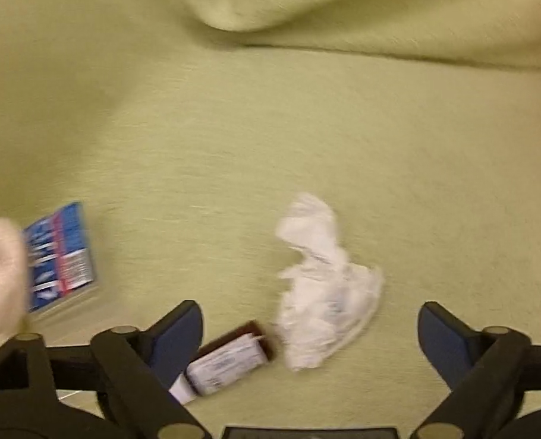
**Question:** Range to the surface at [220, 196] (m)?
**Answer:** 0.316 metres, roughly.

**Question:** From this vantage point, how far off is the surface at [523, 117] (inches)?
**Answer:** The depth is 12.7 inches.

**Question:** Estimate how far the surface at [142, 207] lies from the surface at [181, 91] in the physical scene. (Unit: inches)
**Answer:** Just about 5.8 inches.

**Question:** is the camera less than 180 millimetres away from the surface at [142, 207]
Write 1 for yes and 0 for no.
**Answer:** 0

